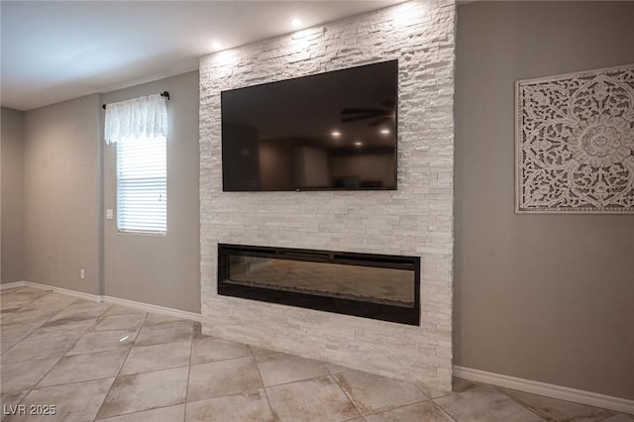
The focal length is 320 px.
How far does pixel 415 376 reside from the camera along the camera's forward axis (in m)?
2.36

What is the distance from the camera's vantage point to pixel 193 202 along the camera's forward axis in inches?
143

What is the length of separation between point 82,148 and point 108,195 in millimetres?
835

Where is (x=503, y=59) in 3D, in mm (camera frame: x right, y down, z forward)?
(1339, -1083, 2303)

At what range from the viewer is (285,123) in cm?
278

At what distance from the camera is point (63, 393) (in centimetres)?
225

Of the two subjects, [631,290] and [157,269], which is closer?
[631,290]

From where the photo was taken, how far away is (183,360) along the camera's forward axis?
2.74 metres

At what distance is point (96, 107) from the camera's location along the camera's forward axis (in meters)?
4.34

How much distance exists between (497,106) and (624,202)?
3.25 feet

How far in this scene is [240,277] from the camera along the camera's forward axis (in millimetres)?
3102

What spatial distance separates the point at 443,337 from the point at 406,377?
1.39 feet

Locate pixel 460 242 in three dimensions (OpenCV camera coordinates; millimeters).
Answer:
(1089, 237, 2443)

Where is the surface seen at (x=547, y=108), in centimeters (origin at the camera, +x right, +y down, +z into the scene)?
(157, -70, 220)

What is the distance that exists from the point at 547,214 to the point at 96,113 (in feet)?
17.1

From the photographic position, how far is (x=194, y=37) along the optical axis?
2.85m

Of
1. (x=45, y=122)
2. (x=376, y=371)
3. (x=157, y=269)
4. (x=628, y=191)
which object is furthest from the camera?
(x=45, y=122)

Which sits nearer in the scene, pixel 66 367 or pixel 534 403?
pixel 534 403

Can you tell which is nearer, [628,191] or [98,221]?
[628,191]

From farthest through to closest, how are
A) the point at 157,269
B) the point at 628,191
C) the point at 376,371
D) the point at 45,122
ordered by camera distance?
1. the point at 45,122
2. the point at 157,269
3. the point at 376,371
4. the point at 628,191

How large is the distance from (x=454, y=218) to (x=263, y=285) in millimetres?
1749

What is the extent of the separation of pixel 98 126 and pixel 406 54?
4.11 metres

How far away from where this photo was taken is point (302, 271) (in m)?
2.79
